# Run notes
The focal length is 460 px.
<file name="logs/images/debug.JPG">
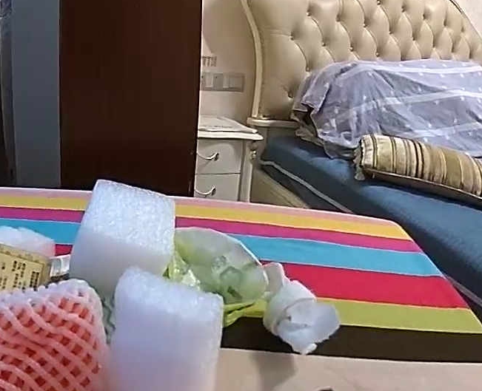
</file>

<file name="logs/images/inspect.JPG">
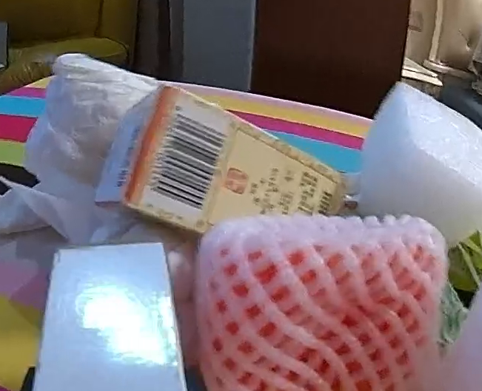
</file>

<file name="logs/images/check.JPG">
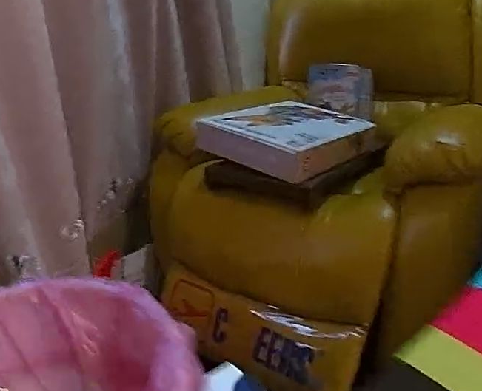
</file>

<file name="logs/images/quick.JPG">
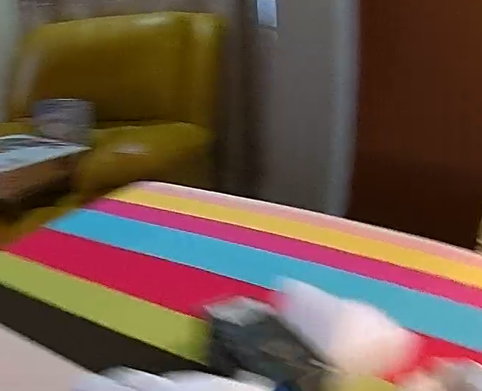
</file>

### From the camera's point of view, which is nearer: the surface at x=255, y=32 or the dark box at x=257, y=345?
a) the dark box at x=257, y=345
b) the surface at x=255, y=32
a)

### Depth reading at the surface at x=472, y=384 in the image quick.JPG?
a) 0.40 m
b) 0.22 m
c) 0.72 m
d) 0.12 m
b)

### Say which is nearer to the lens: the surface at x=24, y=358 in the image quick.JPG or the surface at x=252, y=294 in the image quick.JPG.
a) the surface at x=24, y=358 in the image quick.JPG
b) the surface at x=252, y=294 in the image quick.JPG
a)

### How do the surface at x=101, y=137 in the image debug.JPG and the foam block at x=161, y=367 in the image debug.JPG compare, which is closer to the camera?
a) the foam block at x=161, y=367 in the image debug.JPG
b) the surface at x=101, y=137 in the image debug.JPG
a)

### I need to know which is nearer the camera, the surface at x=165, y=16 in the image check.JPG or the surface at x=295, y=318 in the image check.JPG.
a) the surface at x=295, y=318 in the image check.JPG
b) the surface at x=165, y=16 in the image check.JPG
a)

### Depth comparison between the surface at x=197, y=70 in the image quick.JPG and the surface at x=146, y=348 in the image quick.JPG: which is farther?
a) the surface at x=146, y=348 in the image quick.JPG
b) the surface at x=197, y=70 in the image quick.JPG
b)

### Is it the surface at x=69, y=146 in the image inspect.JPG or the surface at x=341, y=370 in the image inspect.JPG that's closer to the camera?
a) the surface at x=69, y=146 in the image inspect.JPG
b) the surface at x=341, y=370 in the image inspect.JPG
b)

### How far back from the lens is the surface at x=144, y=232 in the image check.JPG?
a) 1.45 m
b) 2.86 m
a)

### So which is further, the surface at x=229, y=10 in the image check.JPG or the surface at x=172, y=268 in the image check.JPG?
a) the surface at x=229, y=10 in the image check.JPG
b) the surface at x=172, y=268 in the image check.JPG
a)

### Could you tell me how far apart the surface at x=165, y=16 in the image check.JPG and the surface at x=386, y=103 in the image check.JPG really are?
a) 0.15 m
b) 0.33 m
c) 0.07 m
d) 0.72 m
d)

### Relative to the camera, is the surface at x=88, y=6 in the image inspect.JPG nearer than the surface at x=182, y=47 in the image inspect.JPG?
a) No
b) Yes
b)

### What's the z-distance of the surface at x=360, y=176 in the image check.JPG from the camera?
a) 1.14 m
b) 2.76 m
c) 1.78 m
a)

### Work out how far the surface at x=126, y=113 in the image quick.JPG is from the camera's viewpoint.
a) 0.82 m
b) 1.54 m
b)

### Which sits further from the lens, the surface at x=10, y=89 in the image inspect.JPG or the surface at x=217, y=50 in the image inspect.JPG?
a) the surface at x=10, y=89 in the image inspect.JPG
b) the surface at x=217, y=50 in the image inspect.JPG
b)

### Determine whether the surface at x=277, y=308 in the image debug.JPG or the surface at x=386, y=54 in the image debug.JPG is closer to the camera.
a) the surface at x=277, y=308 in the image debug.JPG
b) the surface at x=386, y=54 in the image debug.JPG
a)

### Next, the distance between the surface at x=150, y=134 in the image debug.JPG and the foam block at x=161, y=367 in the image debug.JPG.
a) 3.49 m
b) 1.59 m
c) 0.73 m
c)

